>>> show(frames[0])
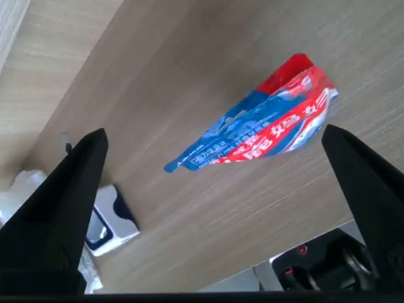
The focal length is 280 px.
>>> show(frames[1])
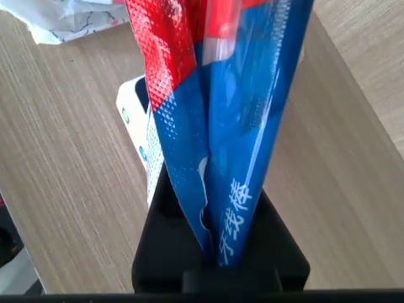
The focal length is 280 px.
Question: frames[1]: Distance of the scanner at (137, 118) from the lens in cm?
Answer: around 27.3 centimeters

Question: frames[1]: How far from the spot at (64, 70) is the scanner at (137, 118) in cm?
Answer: around 11.9 centimeters

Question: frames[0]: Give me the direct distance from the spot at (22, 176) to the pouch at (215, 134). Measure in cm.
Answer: around 62.0 centimeters

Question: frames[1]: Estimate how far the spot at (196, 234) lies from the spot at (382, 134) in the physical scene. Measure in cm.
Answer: around 43.6 centimeters

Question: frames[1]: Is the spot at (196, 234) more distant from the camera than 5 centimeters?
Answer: yes

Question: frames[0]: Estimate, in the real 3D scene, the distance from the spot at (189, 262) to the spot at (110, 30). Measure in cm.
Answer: around 44.2 centimeters

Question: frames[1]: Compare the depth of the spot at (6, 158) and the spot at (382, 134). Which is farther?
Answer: the spot at (382, 134)

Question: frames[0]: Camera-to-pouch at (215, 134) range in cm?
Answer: around 22.9 centimeters

